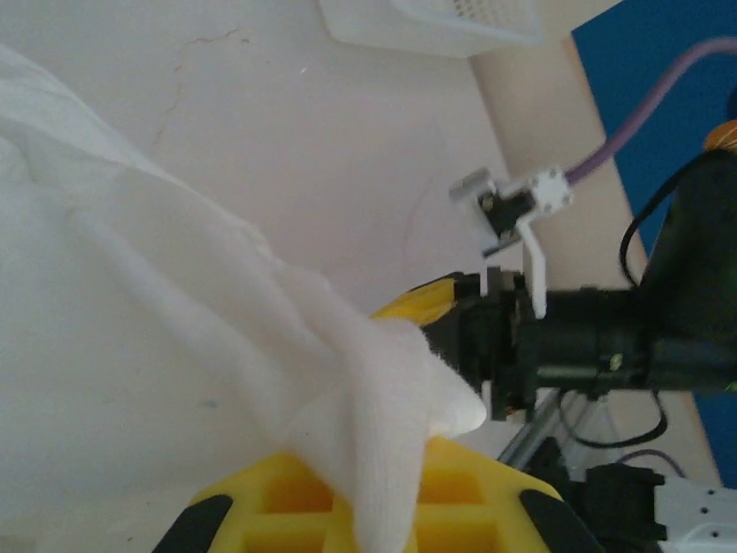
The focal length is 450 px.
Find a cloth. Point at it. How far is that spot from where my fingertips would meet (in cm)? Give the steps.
Where the fingertips would meet: pixel (376, 444), depth ≈ 9.4 cm
Cloth: pixel (173, 356), depth ≈ 27.1 cm
Forward = object depth − fingertip depth = 27.1 − 9.4 = 17.7 cm
Right of the fingertips ≈ -11.9 cm
Down from the fingertips ≈ 1.4 cm
Straight-line distance = √(forward² + right² + down²) = √(17.7² + (-11.9)² + 1.4²) = 21.4 cm
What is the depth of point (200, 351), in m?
0.266
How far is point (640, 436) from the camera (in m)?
0.699
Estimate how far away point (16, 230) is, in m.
0.237
